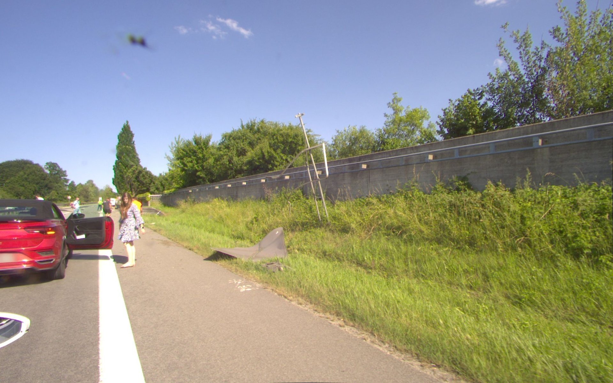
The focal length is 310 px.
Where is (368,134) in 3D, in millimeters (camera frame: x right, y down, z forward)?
(2358, -2305, 12034)

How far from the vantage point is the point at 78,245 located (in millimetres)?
7890

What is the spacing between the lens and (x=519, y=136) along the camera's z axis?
22.2ft

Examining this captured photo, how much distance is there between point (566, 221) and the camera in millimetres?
5368

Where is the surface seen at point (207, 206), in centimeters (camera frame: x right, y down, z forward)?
(-705, 61, 2226)

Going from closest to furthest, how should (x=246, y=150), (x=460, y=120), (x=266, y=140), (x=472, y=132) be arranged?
(x=472, y=132)
(x=460, y=120)
(x=266, y=140)
(x=246, y=150)

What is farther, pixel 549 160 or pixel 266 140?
pixel 266 140

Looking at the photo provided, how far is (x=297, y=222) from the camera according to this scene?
1133 centimetres

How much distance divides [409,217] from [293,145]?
1123cm

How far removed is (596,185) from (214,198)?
72.6 feet

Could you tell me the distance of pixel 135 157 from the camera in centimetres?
5713

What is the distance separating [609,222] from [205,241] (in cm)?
994

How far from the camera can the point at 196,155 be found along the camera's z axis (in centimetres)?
2994

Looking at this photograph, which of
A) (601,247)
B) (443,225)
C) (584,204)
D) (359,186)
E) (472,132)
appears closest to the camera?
(601,247)

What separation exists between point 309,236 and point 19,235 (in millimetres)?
6796

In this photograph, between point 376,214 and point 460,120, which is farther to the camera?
point 460,120

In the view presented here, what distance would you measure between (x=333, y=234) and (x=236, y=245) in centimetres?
354

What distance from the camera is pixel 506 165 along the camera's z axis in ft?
23.1

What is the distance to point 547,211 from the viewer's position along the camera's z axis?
5.72 metres

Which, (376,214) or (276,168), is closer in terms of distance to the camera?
(376,214)

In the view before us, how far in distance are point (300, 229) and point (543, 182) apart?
6972 mm

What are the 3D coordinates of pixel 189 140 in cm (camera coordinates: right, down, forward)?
(-1088, -504, 2911)

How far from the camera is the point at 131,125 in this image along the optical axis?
57.2m
